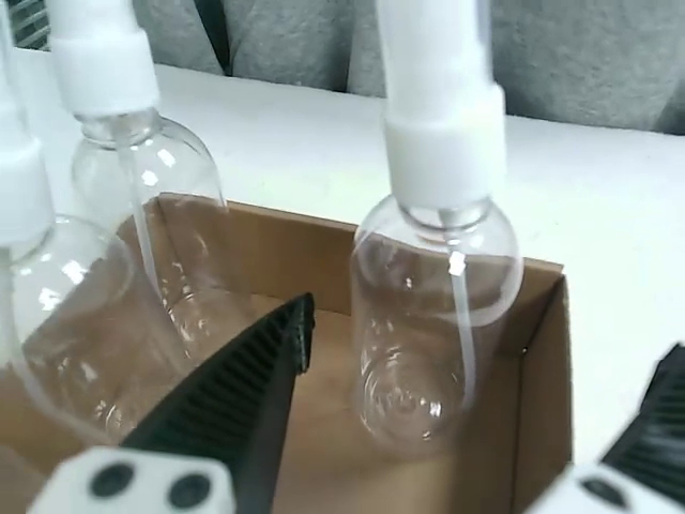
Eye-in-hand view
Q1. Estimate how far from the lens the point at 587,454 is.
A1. 17.0 cm

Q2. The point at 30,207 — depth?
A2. 9.1 cm

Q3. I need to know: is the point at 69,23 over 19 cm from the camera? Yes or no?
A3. No

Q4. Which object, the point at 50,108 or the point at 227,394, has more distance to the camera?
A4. The point at 50,108

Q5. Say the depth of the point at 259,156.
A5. 29.5 cm

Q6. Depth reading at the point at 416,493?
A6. 15.8 cm

